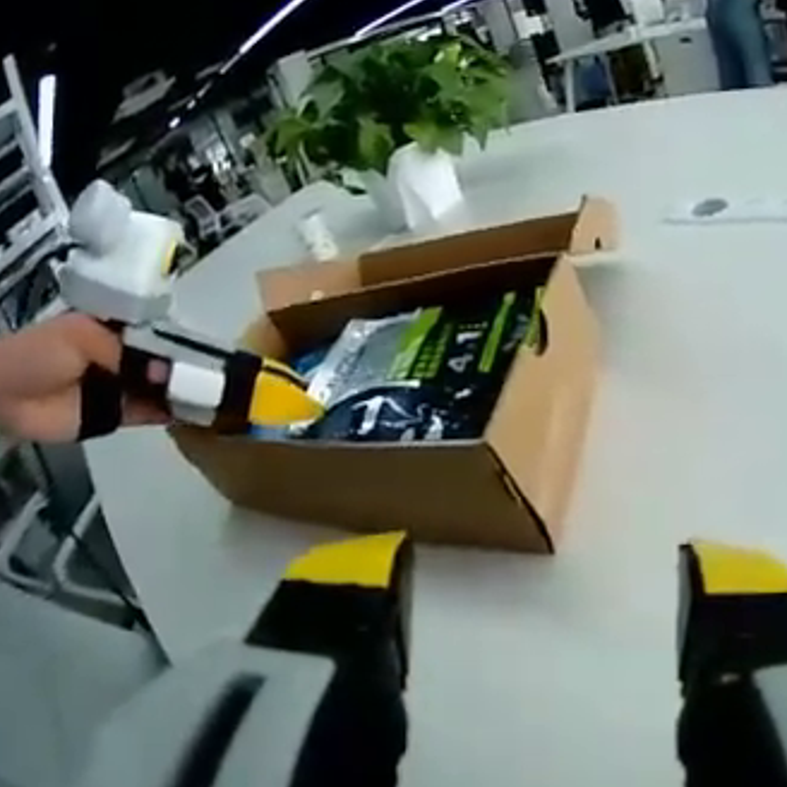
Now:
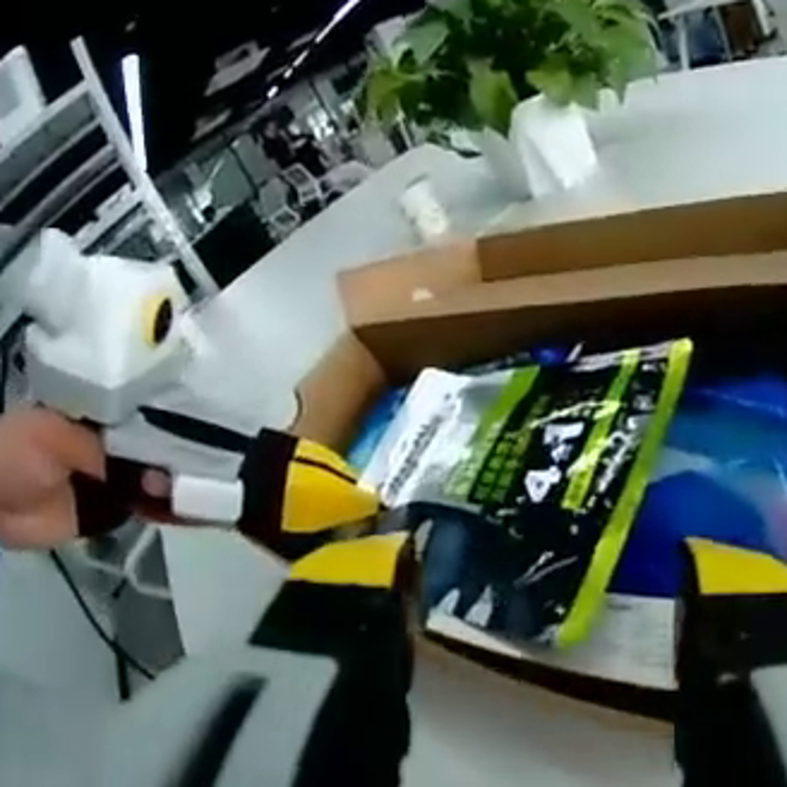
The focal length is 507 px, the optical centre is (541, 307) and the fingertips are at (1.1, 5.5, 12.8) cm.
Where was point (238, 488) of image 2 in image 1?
[222, 378]
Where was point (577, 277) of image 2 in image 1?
[418, 278]
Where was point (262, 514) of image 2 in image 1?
[235, 405]
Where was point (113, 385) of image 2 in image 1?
[141, 294]
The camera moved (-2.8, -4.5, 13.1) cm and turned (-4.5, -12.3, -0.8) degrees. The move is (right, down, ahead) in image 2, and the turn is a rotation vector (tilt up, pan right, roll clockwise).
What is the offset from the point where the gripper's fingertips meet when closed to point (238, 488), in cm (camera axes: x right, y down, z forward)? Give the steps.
Match in image 1: (222, 378)
Lens distortion: too large to triangulate
Depth by eye ≈ 17.3 cm
Right of the camera ≈ -12.5 cm
Down from the camera ≈ 7.5 cm
Offset = (right, down, depth) - fingertips = (-12.5, 7.5, 17.3) - (1.1, 5.5, 12.8) = (-13.6, 2.0, 4.5) cm
Between the fingers? no
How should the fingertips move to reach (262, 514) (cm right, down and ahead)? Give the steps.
Match in image 1: (235, 405)
Lens distortion: too large to triangulate
Depth by eye ≈ 18.0 cm
Right of the camera ≈ -11.9 cm
Down from the camera ≈ 8.9 cm
Offset = (right, down, depth) - fingertips = (-11.9, 8.9, 18.0) - (1.1, 5.5, 12.8) = (-13.0, 3.4, 5.2) cm
Between the fingers? no
